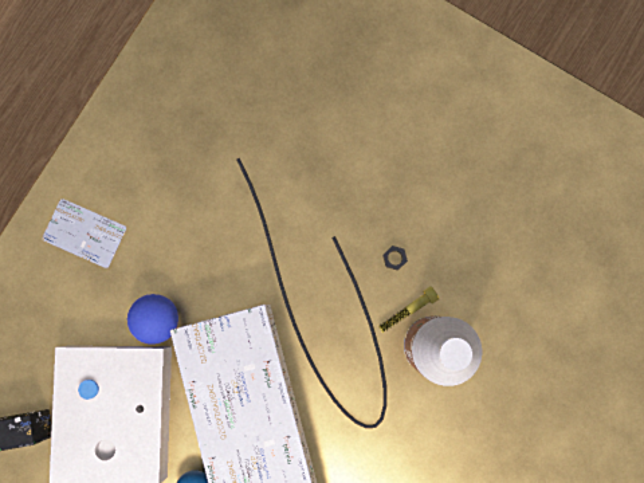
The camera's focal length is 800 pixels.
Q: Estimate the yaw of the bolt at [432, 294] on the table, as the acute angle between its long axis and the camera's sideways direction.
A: Roughly 34 degrees
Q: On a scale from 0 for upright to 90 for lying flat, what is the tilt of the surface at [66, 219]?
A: Roughly 90 degrees
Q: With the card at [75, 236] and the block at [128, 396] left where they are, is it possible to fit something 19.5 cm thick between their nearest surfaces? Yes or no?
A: No
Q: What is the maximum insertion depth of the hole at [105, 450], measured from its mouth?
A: Roughly 1.4 cm
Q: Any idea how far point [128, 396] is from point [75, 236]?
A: Roughly 20.2 cm
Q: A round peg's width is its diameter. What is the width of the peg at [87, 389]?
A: Roughly 2.1 cm
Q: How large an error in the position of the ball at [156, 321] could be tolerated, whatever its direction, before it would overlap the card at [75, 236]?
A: Roughly 6.2 cm
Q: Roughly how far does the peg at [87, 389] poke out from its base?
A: Roughly 0.7 cm
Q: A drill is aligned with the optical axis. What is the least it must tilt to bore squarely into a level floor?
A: Roughly 5 degrees
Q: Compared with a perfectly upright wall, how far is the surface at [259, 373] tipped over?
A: Roughly 90 degrees
